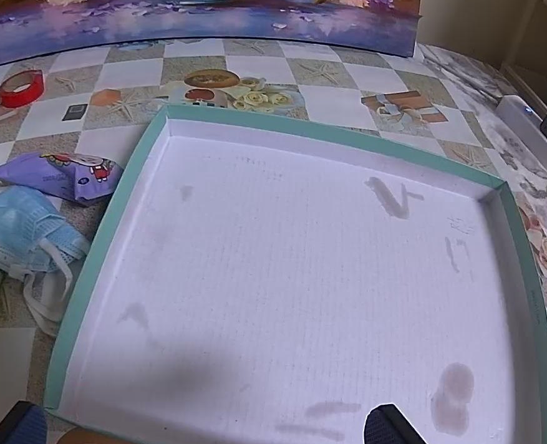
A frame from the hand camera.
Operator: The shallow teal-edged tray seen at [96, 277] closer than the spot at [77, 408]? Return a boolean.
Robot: false
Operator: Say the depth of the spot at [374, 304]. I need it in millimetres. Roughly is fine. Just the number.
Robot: 227
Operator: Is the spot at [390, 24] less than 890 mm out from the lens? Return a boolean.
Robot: true
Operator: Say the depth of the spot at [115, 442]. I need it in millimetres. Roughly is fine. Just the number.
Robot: 156
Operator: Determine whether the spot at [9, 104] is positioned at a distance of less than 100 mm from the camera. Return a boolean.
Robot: false
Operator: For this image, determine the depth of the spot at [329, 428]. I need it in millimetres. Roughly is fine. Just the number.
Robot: 177
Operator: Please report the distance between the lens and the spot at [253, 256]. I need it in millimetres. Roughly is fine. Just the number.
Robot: 235
